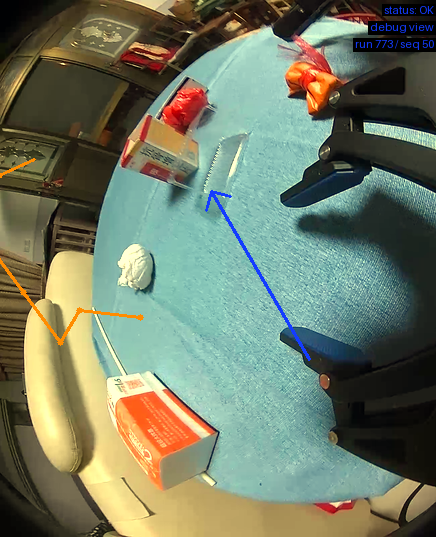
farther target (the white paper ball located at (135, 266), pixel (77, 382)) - Pixel (77, 382)
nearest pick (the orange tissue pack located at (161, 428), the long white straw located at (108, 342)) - The orange tissue pack
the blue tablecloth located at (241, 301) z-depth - 16.0 cm
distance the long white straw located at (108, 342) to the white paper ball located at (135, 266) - 28.3 cm
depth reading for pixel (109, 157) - 177.8 cm
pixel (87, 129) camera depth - 156.0 cm
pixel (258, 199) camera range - 15.9 cm
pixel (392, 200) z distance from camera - 9.1 cm
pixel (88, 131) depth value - 159.2 cm
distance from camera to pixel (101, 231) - 53.1 cm
